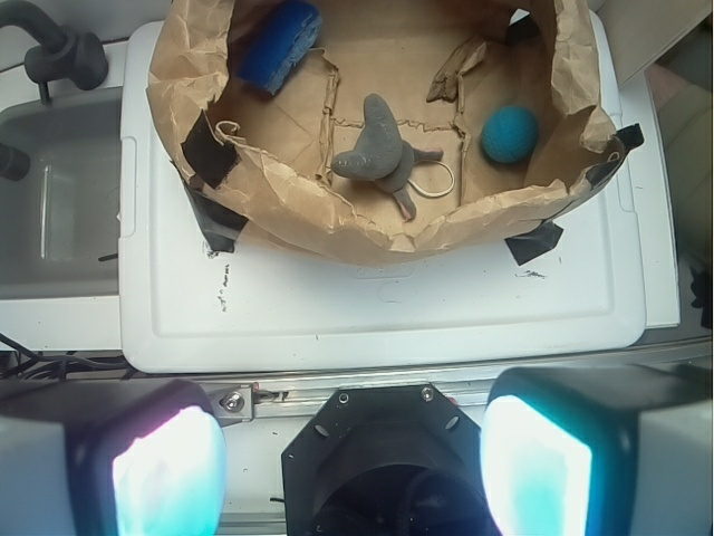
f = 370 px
Question: How far back from the lens is the spot at (302,154)?
Answer: 28 cm from the camera.

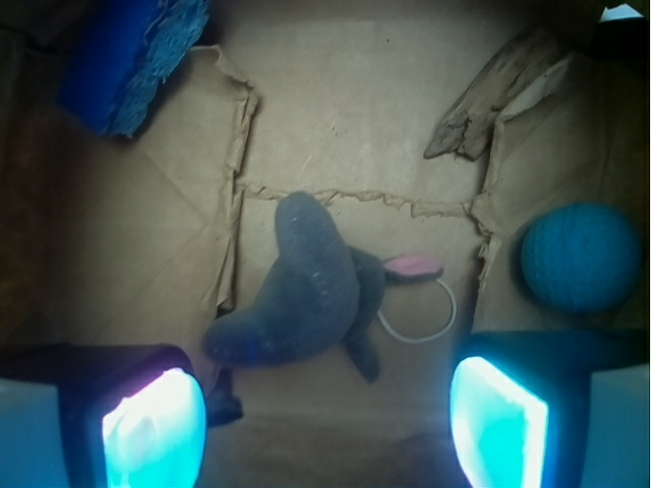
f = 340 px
Question: How far back from the lens is the spot at (310,392)?
Answer: 15 cm from the camera.

